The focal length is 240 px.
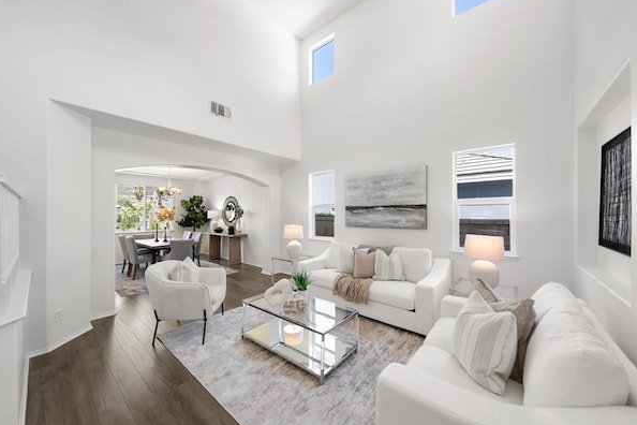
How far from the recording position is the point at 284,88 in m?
4.91

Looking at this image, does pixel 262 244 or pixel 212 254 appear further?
pixel 212 254

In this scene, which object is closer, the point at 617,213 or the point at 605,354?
the point at 605,354

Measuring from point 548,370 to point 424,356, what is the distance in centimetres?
68

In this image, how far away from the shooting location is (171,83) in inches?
131

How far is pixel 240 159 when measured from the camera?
15.5 feet

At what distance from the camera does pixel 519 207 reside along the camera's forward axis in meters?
2.89

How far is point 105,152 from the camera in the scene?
126 inches

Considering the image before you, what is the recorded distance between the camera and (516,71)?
115 inches

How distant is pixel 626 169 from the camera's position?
1.63 meters

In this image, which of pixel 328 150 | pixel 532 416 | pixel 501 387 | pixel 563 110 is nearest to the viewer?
pixel 532 416

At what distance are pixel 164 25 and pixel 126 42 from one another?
1.97ft

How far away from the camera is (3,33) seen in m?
2.27

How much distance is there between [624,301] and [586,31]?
2.35 m

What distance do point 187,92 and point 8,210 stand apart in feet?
7.72

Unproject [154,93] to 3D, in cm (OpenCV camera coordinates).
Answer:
(-209, -151, 318)

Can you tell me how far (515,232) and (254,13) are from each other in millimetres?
5397

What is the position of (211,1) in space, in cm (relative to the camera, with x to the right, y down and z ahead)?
(-162, -321, 380)

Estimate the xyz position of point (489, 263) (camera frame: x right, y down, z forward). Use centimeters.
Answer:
(191, 57, 269)

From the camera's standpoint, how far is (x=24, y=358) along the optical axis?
80.1 inches

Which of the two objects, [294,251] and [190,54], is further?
[294,251]

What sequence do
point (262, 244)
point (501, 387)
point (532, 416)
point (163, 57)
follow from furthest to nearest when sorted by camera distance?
point (262, 244)
point (163, 57)
point (501, 387)
point (532, 416)

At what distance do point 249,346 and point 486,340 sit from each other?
6.78ft
